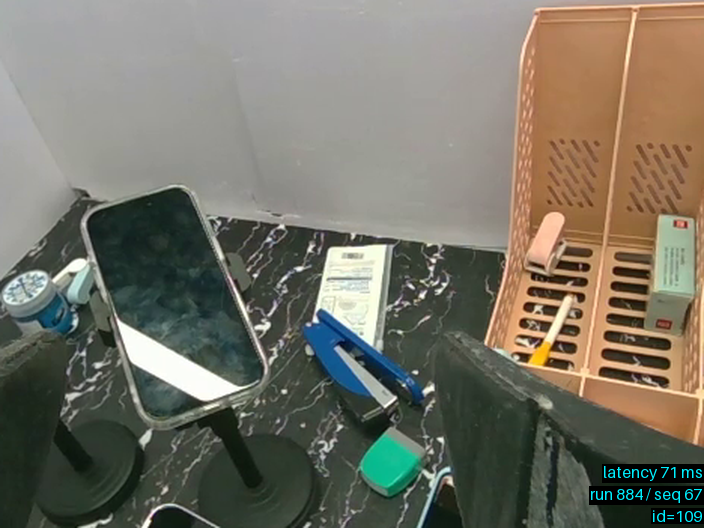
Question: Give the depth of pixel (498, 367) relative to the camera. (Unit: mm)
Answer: 120 millimeters

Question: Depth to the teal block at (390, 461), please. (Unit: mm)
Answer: 578 millimeters

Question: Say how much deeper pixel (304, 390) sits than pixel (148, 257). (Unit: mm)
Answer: 293 millimeters

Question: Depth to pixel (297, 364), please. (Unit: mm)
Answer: 703 millimeters

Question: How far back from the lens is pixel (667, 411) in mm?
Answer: 528 millimeters

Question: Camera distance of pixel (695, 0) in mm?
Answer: 572 millimeters

